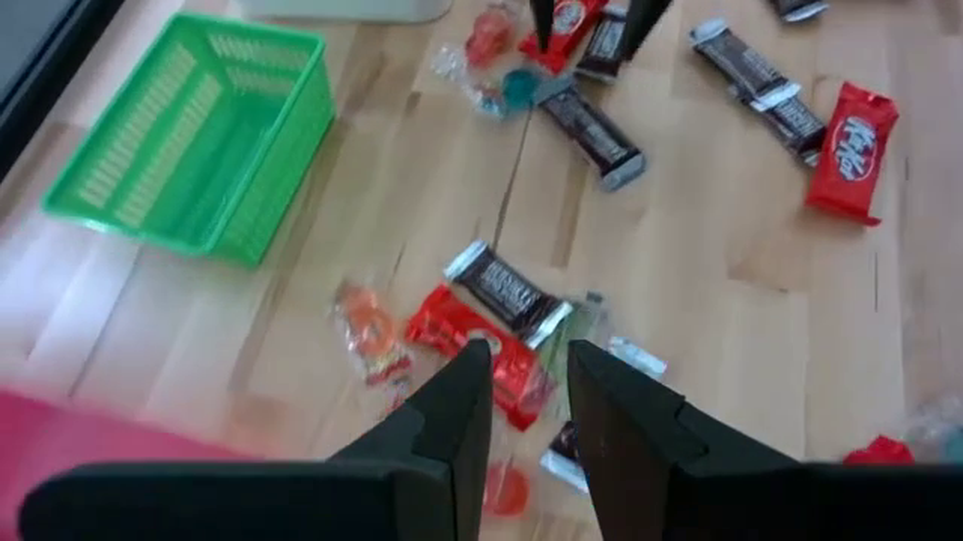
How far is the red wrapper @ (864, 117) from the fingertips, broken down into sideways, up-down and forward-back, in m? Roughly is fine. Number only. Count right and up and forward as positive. (0.21, 0.05, 0.20)
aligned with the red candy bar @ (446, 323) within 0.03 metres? No.
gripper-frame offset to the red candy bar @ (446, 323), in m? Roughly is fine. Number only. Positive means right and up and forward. (-0.03, -0.06, 0.14)
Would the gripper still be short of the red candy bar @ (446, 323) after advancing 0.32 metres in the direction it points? No.
